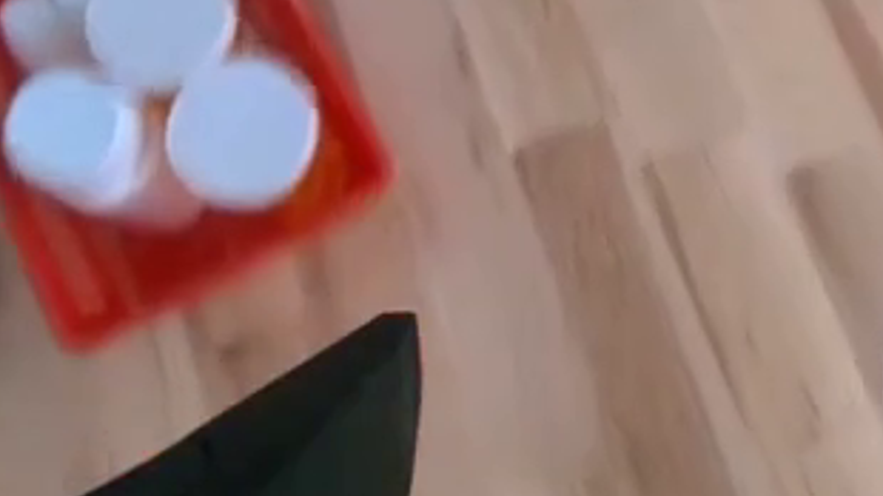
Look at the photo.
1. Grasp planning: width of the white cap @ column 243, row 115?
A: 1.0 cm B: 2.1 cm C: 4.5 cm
C
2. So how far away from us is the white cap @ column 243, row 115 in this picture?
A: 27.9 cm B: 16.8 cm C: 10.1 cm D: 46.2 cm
A
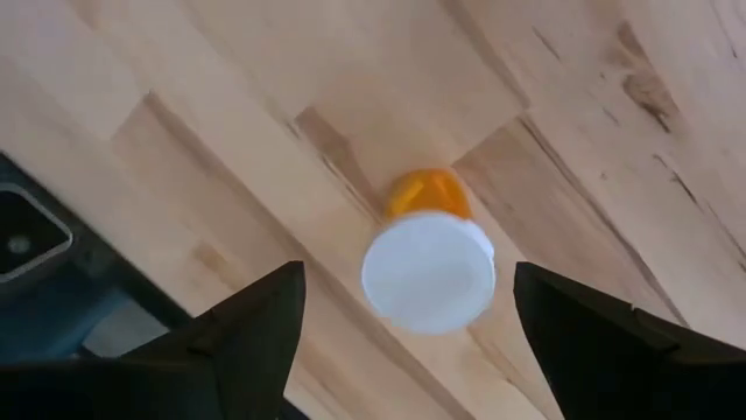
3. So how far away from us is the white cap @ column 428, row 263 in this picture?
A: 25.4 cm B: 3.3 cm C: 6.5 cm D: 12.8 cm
D
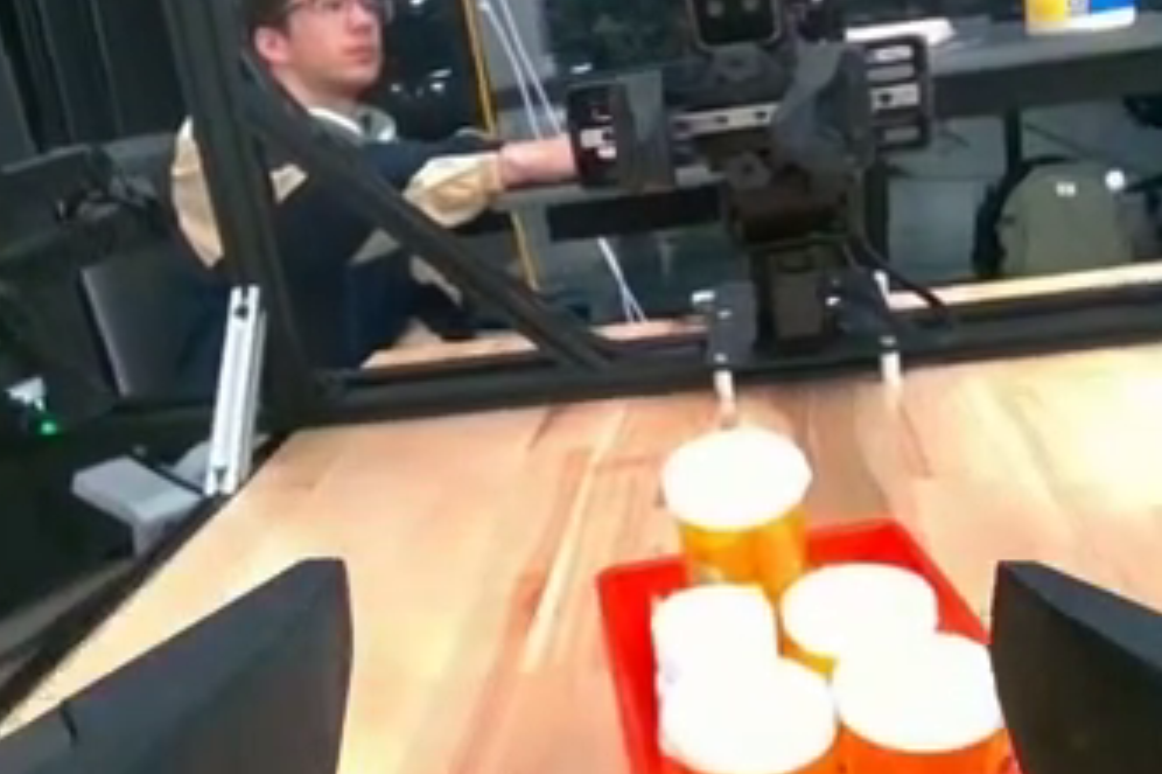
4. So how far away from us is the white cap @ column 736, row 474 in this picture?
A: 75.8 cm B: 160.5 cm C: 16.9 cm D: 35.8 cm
D
